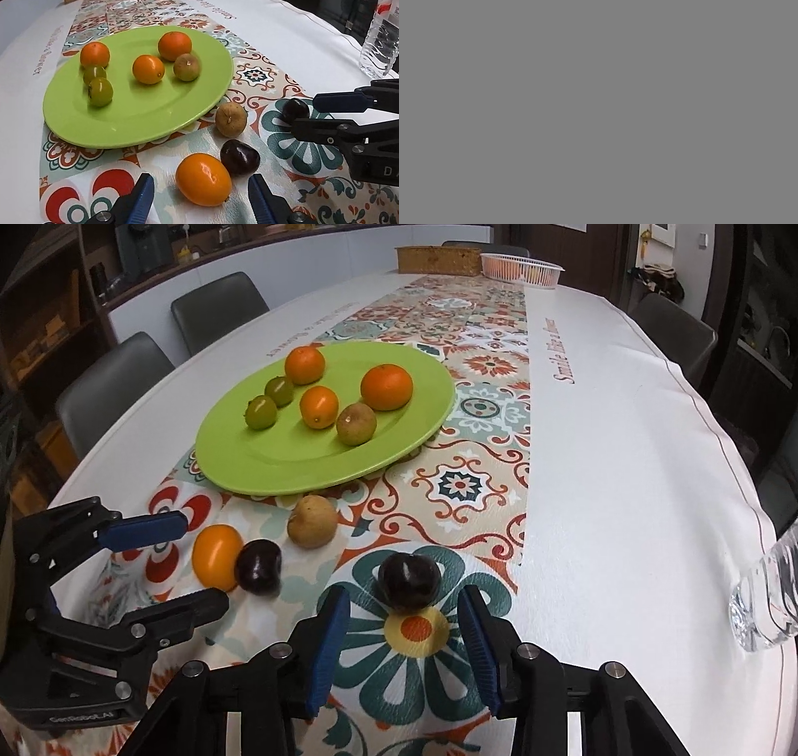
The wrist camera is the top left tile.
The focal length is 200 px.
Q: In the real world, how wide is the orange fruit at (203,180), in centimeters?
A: 3.7 centimeters
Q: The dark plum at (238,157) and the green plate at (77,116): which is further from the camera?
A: The green plate
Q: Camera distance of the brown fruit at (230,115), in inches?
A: 6.1 inches
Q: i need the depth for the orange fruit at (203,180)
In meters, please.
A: 0.117 meters
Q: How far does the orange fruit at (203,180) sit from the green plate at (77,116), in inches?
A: 5.4 inches
